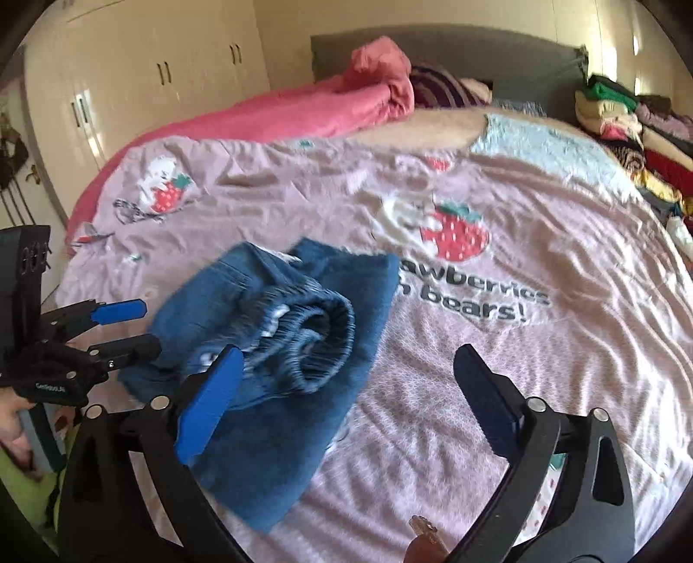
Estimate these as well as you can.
Under 0.44 metres from the camera, the elastic waistband @ (312, 342)? Write 1 for yes and 0 for no.

1

Under 0.13 metres from the camera, the spot at pixel (187, 314)? Write 1 for yes and 0 for no.

0

Under 0.06 metres from the camera, the spot at pixel (228, 443)? Write 1 for yes and 0 for no.

0

Under 0.09 metres from the camera, the spot at pixel (380, 301)? Write 1 for yes and 0 for no.

0

Under 0.2 metres from the camera, the spot at pixel (321, 231)? Write 1 for yes and 0 for no.

0

Under 0.06 metres from the camera, the spot at pixel (208, 484)? Write 1 for yes and 0 for no.

0

